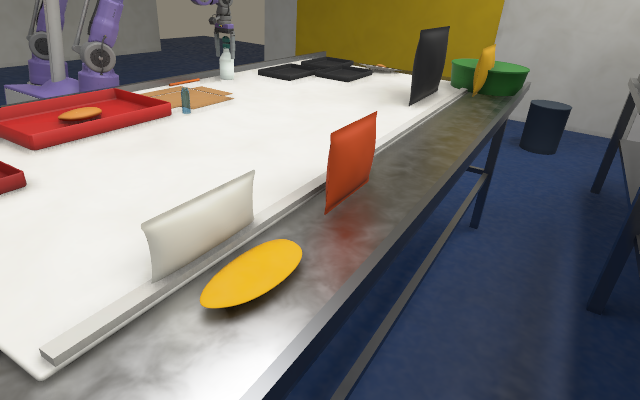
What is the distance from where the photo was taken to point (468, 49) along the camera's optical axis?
16.764 feet

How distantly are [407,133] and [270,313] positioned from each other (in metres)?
0.99

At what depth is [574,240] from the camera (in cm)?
263.3

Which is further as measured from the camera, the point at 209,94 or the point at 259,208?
the point at 209,94

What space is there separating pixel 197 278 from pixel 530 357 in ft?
5.25

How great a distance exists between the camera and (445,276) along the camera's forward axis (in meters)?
2.21

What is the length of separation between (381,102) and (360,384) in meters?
1.14

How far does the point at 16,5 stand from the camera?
19.294 feet

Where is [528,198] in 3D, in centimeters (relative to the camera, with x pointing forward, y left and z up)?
(314.7, -156.2, 1.1)

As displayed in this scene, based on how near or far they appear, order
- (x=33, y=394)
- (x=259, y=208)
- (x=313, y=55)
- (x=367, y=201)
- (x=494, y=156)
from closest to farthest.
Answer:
(x=33, y=394), (x=259, y=208), (x=367, y=201), (x=494, y=156), (x=313, y=55)

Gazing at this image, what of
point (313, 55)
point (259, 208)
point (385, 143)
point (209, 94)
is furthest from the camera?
point (313, 55)

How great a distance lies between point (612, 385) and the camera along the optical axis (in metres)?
1.65

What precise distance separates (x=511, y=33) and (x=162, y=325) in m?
5.32

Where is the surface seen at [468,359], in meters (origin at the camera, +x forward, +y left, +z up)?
(1.716, -0.607, -0.652)

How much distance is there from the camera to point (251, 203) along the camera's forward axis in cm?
77.8

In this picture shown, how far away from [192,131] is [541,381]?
1598 millimetres

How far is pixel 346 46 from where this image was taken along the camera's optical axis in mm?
5903

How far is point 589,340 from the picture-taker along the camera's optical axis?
6.094 ft

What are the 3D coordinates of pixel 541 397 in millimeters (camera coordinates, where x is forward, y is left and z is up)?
(1574, -830, -740)

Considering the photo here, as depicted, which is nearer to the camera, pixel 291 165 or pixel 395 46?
pixel 291 165

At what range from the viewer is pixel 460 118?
169.0 cm

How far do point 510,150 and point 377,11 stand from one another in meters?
2.67

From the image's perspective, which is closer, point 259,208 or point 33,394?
point 33,394
